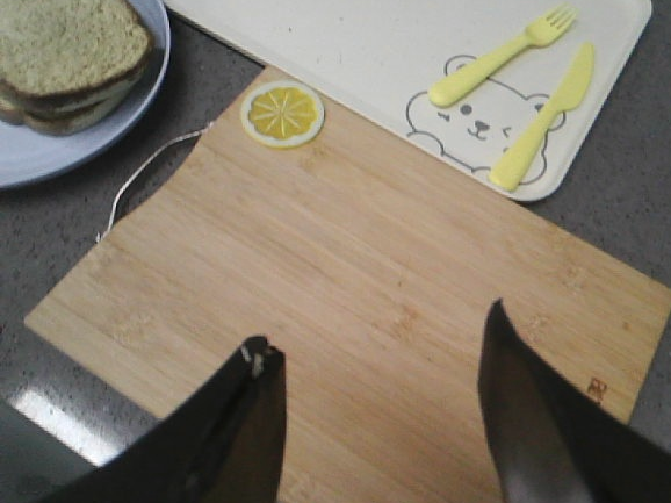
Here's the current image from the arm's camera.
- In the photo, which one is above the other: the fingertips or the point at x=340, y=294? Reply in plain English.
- The point at x=340, y=294 appears above the fingertips in the photo.
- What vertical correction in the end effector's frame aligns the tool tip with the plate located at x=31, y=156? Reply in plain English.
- Move 3 cm down.
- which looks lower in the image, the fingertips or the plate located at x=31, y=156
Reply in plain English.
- The fingertips are lower in the image.
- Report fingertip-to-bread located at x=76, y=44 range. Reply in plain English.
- Around 35 cm to the bread located at x=76, y=44.
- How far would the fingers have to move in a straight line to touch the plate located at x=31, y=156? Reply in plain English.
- I'd put it at 36 cm.
